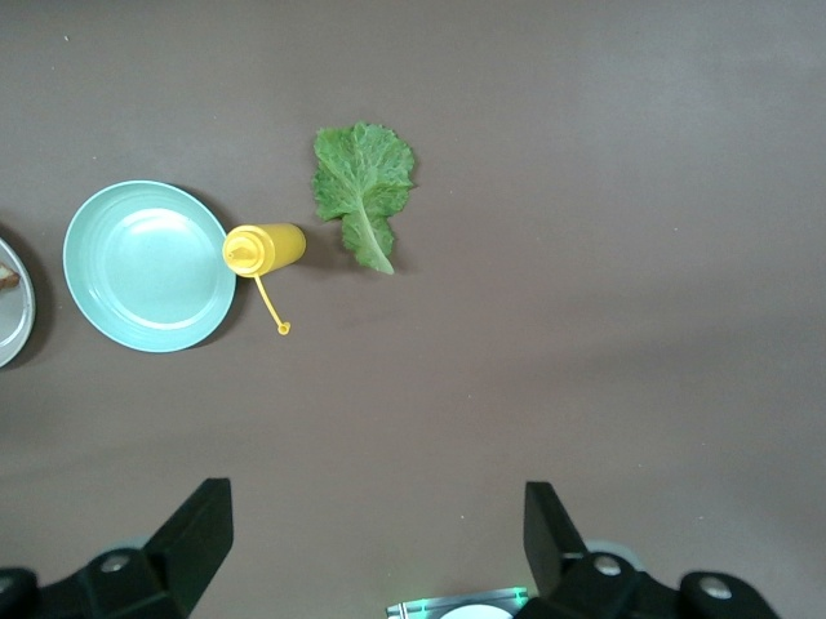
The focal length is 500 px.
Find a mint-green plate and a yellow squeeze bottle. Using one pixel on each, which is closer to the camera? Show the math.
Mint-green plate: at (149, 265), depth ≈ 58.6 cm
Yellow squeeze bottle: at (265, 249), depth ≈ 44.5 cm
Depths: 44.5 < 58.6
Answer: yellow squeeze bottle
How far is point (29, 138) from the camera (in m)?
0.563
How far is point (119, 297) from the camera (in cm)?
59.2
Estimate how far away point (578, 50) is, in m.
0.543
